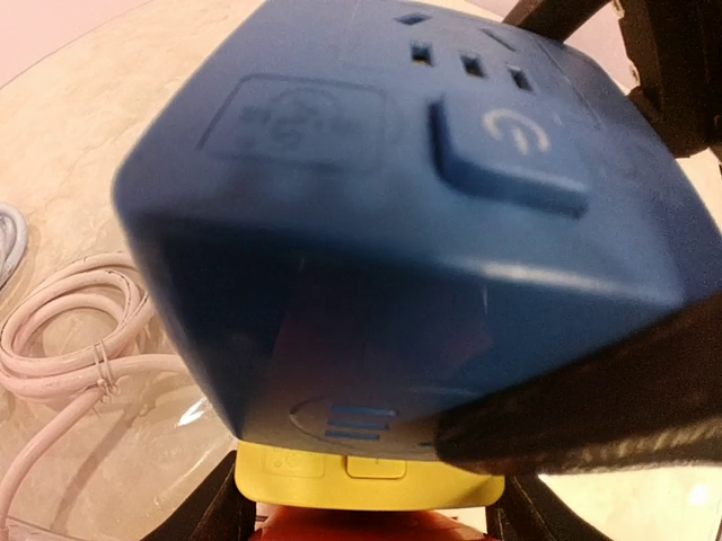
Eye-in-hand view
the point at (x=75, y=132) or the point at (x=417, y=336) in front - The point at (x=417, y=336).
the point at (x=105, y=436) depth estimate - 0.144 metres.
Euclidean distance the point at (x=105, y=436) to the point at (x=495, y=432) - 0.179 metres.
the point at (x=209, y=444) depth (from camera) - 0.153 metres.
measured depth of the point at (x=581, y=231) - 0.028 metres.
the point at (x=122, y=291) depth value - 0.177 metres.
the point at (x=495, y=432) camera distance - 0.037 metres.
